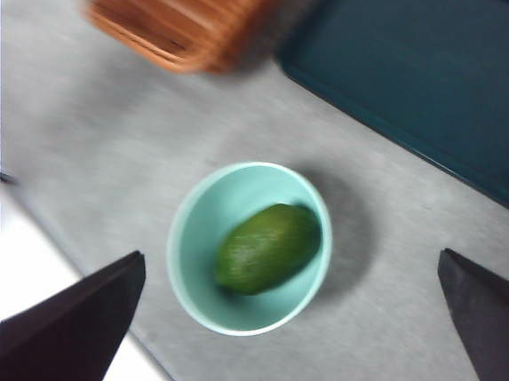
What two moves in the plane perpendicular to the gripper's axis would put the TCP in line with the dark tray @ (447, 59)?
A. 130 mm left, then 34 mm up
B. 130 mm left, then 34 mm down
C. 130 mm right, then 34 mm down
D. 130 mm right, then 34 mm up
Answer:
D
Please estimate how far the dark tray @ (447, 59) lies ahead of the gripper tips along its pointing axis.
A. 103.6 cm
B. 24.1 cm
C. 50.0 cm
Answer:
B
